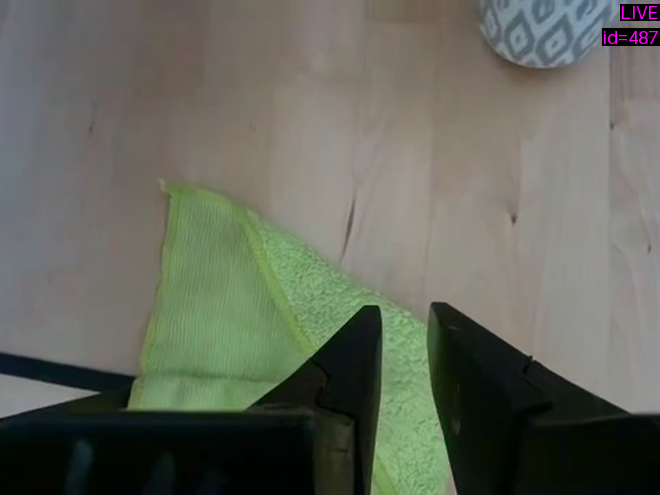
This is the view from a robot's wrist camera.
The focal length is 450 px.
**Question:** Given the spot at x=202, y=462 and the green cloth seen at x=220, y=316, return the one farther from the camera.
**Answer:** My answer is the green cloth seen at x=220, y=316.

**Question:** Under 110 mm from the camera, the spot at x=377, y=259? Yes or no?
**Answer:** no

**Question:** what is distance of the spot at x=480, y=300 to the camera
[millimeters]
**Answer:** It's 226 mm away.

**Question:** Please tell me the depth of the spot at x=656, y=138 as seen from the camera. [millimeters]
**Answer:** Estimated at 228 mm.

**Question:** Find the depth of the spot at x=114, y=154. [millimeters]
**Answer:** Close to 271 mm.

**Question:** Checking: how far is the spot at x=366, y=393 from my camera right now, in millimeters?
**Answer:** Close to 70 mm.

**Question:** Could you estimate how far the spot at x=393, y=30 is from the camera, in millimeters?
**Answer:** Roughly 260 mm.

